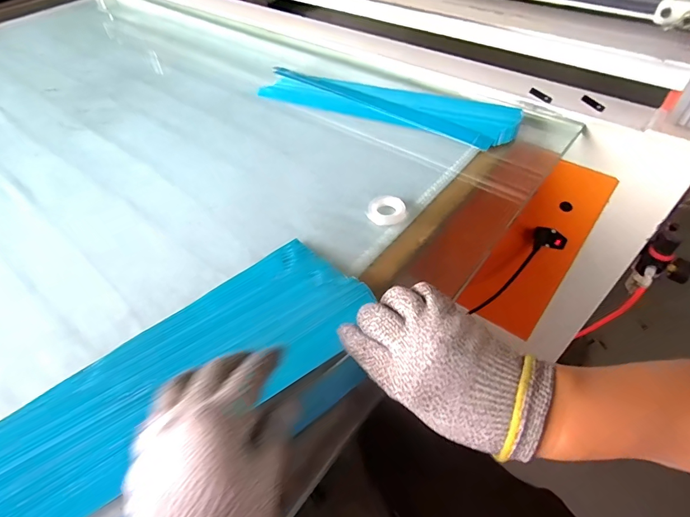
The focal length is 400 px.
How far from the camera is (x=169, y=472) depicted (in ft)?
0.640

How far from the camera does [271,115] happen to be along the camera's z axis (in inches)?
25.51

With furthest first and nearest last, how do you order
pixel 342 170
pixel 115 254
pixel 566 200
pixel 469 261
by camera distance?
pixel 469 261, pixel 566 200, pixel 342 170, pixel 115 254

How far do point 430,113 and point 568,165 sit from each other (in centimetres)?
24.3

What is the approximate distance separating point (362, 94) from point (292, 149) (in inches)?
6.40

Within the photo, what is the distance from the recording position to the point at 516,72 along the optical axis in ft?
2.204

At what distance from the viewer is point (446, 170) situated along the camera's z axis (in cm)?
52.4

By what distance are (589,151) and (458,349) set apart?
1.719 feet

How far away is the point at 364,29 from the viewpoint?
0.817 meters

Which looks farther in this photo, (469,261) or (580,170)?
(469,261)

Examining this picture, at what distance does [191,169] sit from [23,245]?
211 millimetres

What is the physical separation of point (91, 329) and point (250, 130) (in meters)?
0.365

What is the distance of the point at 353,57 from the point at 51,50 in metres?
0.625

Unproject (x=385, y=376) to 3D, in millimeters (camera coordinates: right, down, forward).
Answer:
(26, 75, 255)

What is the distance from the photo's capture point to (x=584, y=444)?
25.0 centimetres

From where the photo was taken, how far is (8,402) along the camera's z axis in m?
0.345

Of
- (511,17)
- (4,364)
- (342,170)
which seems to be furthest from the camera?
(511,17)

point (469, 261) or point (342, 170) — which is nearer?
point (342, 170)

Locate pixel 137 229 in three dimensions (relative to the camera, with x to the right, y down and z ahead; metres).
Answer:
(-0.247, -0.035, 0.485)

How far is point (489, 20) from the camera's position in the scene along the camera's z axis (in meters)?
0.639

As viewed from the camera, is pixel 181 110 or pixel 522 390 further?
pixel 181 110

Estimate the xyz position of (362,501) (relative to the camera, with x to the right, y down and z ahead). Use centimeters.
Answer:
(4.2, 58.7, 96.9)

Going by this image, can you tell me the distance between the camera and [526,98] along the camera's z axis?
0.636 meters
